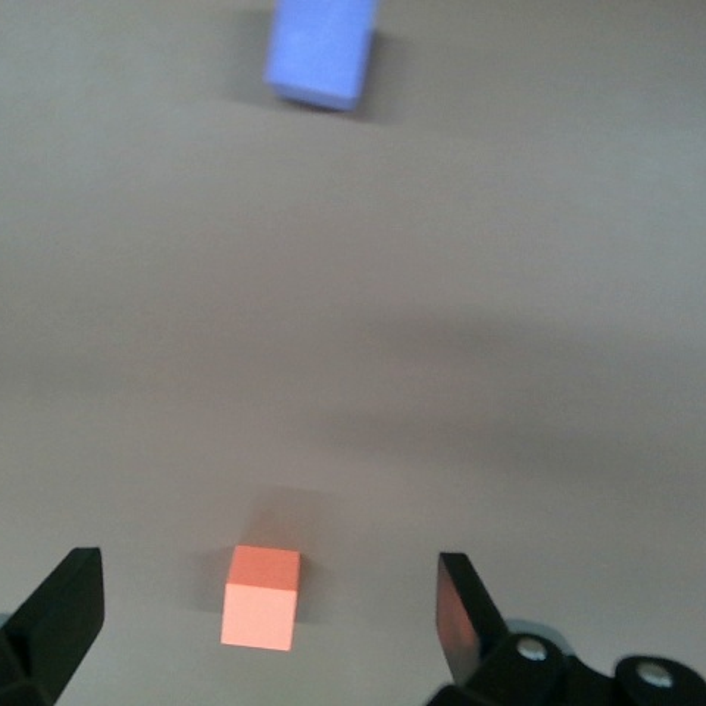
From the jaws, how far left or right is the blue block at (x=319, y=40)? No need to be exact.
About 2 cm right, I think.
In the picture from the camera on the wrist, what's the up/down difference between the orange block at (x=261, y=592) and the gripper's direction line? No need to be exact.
A correction of 18 cm down.
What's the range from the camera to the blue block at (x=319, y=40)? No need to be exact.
Depth: 36 cm.
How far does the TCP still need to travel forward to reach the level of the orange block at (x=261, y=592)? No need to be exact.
It's 30 cm.
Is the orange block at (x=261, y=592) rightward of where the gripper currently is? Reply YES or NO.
NO.
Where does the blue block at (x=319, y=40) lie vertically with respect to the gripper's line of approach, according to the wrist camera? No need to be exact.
Go 24 cm up.
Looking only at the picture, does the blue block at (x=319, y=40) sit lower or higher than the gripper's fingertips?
The blue block at (x=319, y=40) is higher in the picture.
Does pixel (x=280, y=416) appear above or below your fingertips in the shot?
Pixel (x=280, y=416) appears above the fingertips in the shot.
